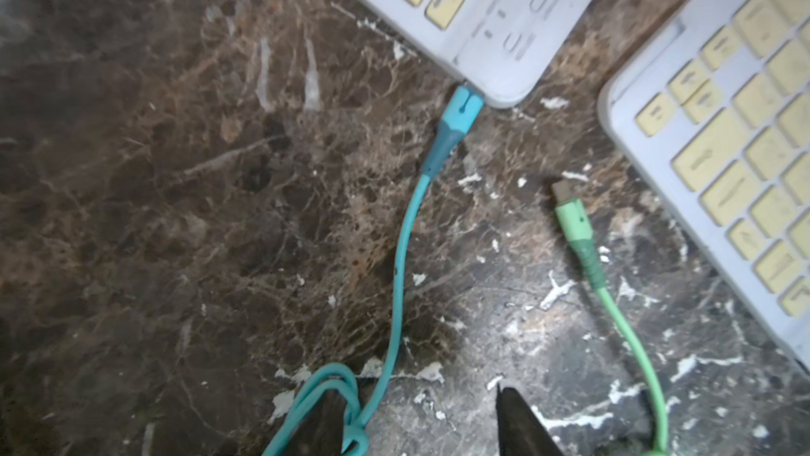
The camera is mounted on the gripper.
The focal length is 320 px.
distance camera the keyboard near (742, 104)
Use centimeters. approx. 12.0 cm
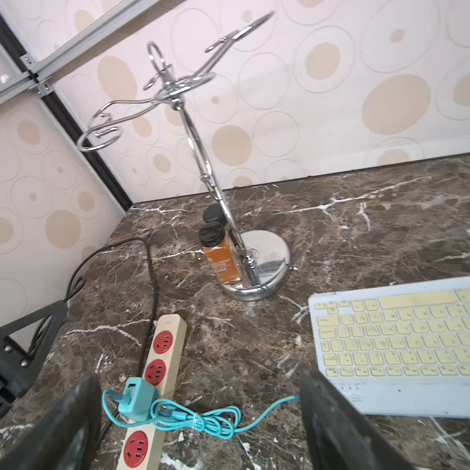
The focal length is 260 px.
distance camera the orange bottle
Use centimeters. approx. 40.9 cm
